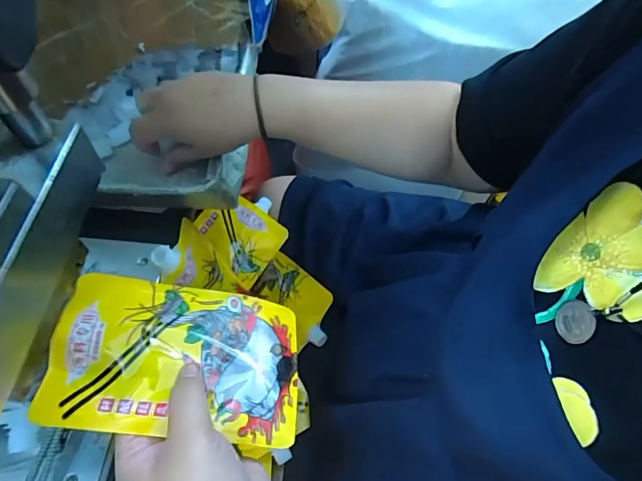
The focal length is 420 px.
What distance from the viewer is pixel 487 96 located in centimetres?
37.4

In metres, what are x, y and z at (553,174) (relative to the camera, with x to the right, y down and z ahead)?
(0.150, -0.043, 0.270)

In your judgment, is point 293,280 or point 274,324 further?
point 293,280

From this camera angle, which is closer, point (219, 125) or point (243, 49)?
point (219, 125)

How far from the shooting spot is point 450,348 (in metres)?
0.286

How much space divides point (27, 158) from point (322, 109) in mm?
240

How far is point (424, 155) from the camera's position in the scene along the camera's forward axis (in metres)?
0.414

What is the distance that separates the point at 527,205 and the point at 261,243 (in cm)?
36.6

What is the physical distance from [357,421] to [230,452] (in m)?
0.133

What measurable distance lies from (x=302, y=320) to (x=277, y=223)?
0.141 m

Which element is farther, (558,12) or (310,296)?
(558,12)

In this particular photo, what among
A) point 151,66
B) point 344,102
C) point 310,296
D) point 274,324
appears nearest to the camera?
point 274,324

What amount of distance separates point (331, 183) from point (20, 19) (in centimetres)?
48.9

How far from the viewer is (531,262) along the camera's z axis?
0.870ft

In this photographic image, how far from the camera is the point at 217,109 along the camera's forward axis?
368 millimetres

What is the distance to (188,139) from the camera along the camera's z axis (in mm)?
386

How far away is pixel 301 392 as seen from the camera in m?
0.507

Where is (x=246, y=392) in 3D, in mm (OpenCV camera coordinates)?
(-54, 110, 299)

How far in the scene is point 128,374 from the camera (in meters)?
0.295

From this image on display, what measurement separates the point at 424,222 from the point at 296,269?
0.596ft

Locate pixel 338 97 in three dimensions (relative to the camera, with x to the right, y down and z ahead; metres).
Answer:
(0.017, -0.136, 0.394)

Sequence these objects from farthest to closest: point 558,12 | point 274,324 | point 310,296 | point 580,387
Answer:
point 558,12 → point 310,296 → point 274,324 → point 580,387

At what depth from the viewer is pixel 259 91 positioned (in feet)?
1.262
